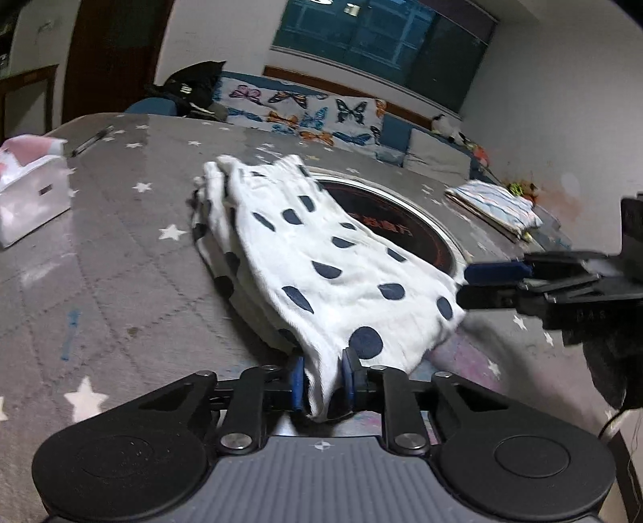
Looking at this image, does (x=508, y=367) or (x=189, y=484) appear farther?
(x=508, y=367)

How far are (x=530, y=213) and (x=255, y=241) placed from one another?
718 mm

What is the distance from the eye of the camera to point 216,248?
21.0cm

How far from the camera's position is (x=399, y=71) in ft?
7.65

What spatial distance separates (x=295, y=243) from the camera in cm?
21.3

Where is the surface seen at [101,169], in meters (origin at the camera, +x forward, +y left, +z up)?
(0.278, 0.277, 0.141)

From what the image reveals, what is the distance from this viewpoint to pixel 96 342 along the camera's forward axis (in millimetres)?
136

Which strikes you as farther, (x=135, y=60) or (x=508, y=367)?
(x=135, y=60)

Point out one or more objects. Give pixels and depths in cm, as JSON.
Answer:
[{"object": "table", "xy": [119, 249], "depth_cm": 19.7}]

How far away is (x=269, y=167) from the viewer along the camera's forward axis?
291 mm

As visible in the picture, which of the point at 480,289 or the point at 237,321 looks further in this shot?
the point at 480,289

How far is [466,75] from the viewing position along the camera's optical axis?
92.56 inches

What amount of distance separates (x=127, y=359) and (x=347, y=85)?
8.876 ft

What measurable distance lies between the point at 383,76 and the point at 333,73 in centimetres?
57.6

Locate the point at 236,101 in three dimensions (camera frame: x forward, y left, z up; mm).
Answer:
(1562, 542, 1122)

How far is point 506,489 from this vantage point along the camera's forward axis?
39 mm

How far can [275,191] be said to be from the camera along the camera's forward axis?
0.26 meters

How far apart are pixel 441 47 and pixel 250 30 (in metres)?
1.95
